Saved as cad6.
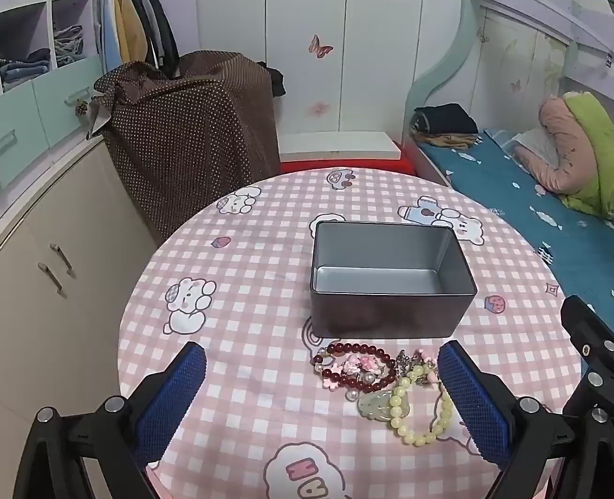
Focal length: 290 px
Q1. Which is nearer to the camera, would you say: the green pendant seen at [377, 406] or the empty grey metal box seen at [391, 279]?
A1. green pendant

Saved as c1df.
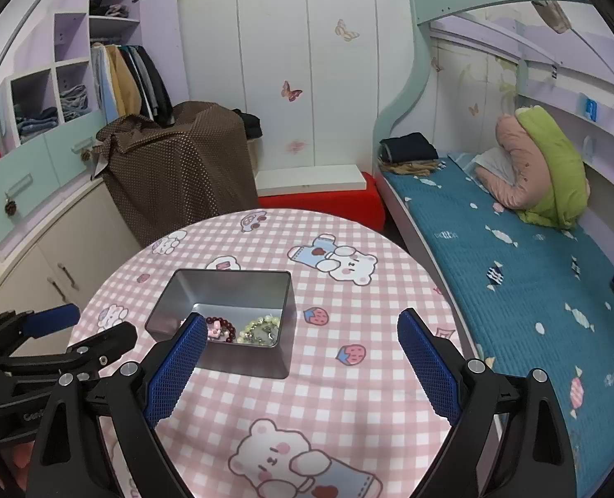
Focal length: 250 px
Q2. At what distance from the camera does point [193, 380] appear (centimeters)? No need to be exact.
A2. 24

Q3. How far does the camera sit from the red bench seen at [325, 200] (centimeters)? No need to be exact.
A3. 137

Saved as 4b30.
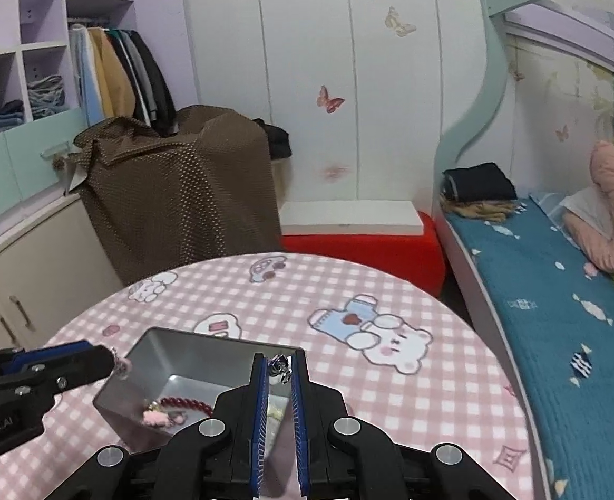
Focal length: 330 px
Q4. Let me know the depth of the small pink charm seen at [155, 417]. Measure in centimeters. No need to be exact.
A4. 24

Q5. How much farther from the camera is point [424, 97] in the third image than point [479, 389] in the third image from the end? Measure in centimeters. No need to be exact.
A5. 127

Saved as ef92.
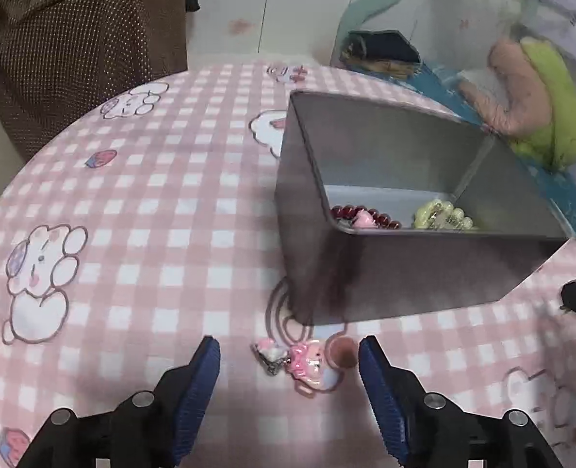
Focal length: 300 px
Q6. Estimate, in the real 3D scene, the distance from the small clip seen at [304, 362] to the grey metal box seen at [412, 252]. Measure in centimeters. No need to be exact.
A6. 7

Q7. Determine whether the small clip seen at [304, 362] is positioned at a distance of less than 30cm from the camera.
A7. Yes

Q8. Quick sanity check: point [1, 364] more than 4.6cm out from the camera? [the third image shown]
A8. Yes

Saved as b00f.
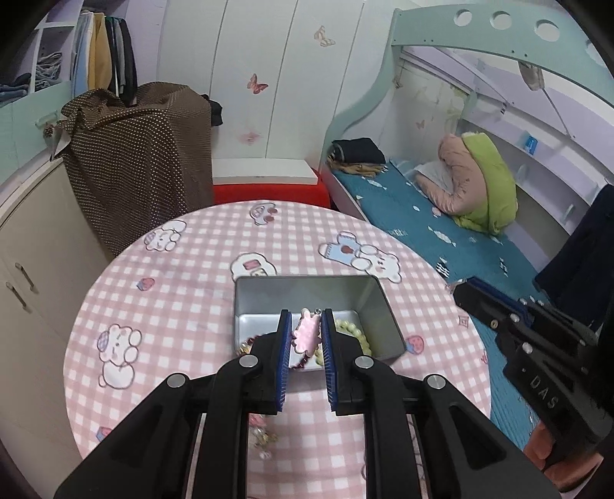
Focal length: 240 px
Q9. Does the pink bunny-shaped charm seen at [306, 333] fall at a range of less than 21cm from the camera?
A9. Yes

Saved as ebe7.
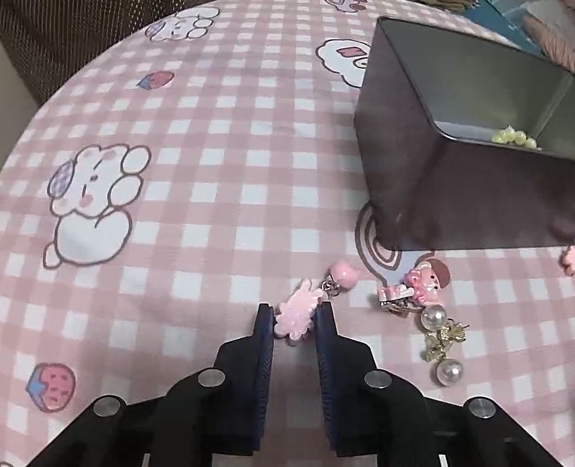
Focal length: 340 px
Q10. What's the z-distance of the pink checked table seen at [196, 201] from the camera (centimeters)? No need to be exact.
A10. 16

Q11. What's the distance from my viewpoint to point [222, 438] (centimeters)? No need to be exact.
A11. 6

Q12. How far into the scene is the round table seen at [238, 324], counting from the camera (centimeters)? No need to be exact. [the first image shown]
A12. 29

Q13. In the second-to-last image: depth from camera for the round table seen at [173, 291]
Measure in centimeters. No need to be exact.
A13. 26

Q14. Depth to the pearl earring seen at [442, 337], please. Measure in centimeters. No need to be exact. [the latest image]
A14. 13

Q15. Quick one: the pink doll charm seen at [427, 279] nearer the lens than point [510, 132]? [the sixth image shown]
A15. Yes

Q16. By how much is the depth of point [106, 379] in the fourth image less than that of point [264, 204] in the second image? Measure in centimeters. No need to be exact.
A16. 129

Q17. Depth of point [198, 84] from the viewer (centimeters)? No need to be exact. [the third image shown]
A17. 141

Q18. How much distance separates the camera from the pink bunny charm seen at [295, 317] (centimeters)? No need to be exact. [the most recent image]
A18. 13

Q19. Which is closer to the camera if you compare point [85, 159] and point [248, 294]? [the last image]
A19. point [248, 294]

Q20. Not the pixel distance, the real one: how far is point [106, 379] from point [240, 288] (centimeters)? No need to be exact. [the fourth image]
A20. 8

